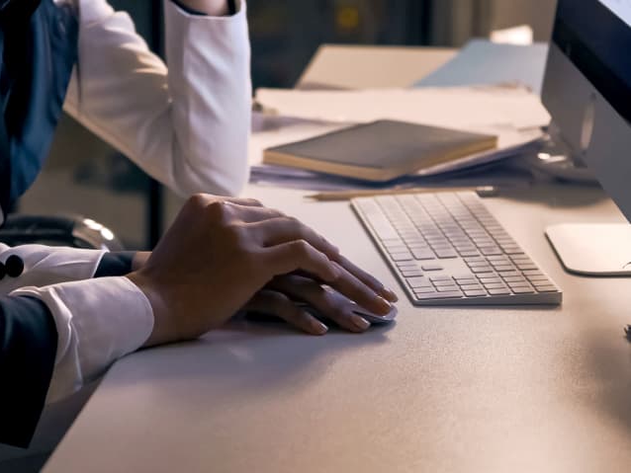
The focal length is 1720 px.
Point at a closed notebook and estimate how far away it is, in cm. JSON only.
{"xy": [380, 149], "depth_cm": 168.1}
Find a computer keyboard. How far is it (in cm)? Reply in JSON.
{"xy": [452, 251], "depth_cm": 135.9}
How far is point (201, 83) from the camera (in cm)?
164.8
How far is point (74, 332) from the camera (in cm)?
117.6
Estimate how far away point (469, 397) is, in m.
1.13
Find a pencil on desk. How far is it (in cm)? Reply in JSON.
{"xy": [400, 192], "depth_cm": 157.9}
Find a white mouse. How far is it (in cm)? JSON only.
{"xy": [360, 313], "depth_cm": 124.0}
